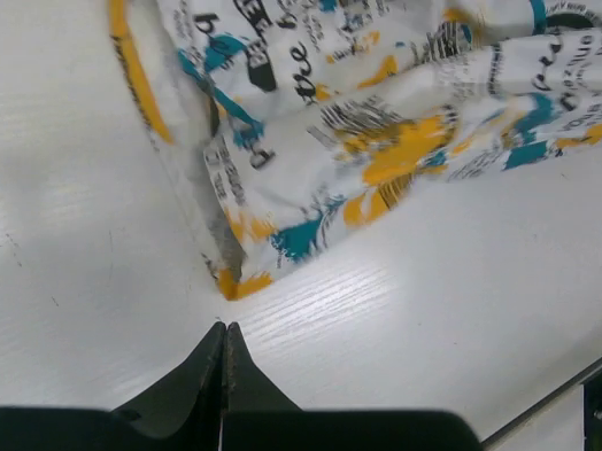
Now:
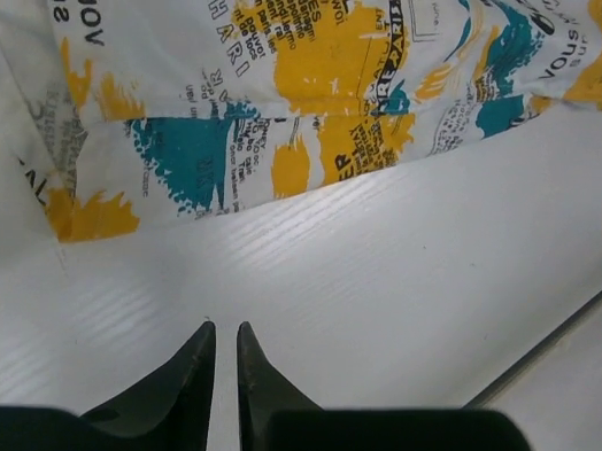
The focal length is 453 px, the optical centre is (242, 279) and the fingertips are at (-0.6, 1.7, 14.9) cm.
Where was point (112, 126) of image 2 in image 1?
[260, 244]
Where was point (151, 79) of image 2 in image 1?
[279, 208]
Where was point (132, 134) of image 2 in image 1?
[270, 239]
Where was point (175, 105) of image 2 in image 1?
[294, 218]
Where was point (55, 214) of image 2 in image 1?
[223, 283]
